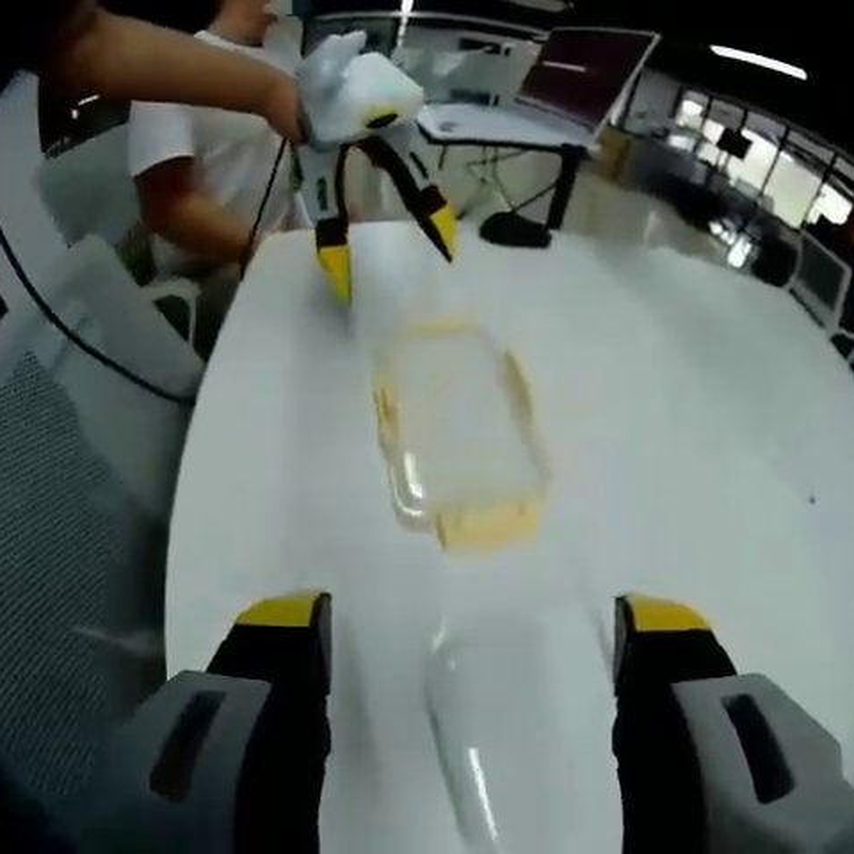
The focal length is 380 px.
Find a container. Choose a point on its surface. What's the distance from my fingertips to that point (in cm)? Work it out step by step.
Where the fingertips would meet: pixel (495, 586), depth ≈ 12.8 cm
Container: pixel (452, 433), depth ≈ 26.6 cm
Ahead = object depth - fingertip depth = 26.6 - 12.8 = 13.8 cm
Right of the fingertips ≈ -2.0 cm
Down from the fingertips ≈ -5.5 cm
Straight-line distance = √(ahead² + right² + down²) = √(13.8² + (-2.0)² + (-5.5)²) = 15.0 cm
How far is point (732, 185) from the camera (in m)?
2.970
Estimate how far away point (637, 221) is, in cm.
275.1
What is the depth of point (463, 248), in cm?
43.6
